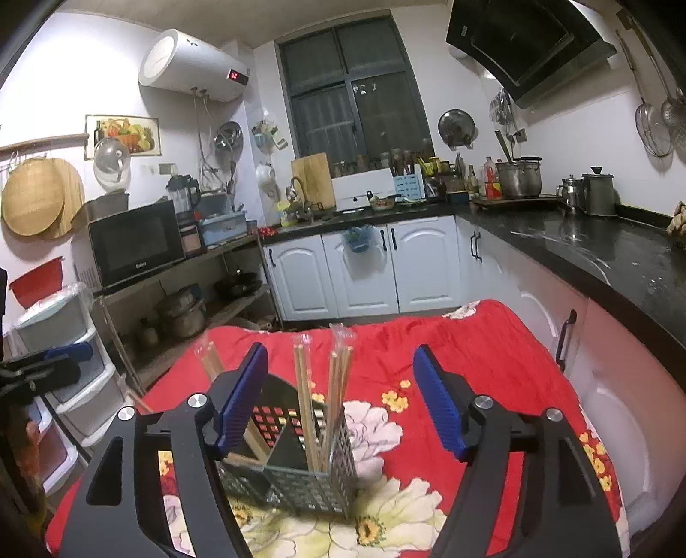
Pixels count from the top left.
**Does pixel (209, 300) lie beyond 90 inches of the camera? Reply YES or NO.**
NO

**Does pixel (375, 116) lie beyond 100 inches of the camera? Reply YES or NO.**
NO

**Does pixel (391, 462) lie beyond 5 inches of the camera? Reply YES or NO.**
YES

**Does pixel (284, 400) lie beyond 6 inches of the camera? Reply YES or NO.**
YES

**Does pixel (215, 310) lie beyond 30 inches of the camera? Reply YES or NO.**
YES

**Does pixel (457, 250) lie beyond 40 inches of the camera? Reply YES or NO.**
YES

